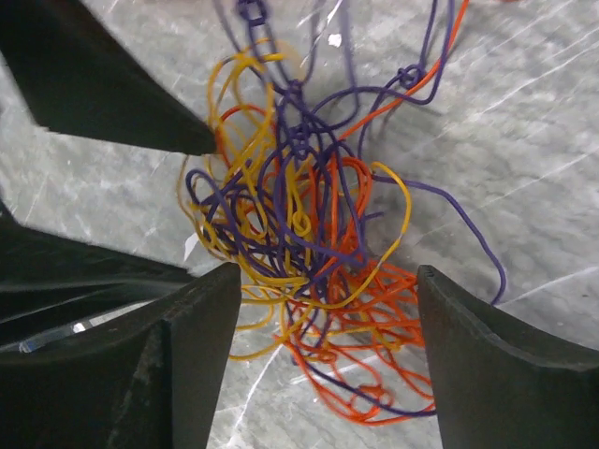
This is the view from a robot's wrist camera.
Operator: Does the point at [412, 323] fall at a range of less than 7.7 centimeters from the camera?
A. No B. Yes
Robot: A
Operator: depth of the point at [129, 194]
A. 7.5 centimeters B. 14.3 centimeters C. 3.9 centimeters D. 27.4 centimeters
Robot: D
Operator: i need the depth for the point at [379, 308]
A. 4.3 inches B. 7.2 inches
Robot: B
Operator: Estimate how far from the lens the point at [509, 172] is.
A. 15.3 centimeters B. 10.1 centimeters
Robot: A
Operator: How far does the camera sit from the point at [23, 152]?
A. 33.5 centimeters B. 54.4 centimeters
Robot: A
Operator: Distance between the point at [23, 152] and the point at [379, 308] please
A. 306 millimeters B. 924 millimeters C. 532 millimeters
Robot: A
